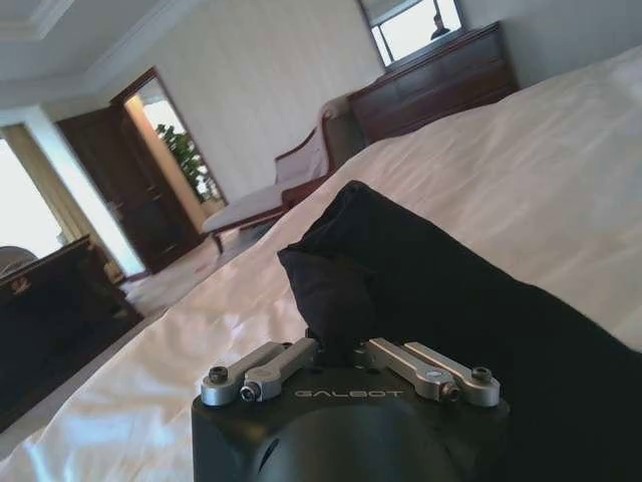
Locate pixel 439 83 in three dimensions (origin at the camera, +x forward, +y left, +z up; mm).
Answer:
(2731, -865, 1125)

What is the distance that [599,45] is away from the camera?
2.65 m

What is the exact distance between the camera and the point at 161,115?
453.8 centimetres

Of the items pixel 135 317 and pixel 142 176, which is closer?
pixel 135 317

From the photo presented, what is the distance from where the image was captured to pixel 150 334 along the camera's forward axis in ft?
2.14

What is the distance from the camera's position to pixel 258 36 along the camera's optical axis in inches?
140.70

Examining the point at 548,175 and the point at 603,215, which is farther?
the point at 548,175

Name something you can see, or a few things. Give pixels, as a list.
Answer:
- black fabric (401, 272)

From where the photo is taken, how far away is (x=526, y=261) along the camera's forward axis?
42.1 centimetres

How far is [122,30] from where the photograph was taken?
12.511 feet

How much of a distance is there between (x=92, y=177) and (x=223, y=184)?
138.3 cm

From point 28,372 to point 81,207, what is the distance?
2357 millimetres

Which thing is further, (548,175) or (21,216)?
(21,216)

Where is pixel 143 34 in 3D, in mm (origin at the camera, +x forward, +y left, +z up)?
(3940, 1741, 2127)

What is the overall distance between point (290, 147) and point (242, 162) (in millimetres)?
633

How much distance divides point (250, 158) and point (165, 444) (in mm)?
3987

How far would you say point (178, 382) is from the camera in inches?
20.78

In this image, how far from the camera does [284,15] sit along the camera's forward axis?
339.9cm
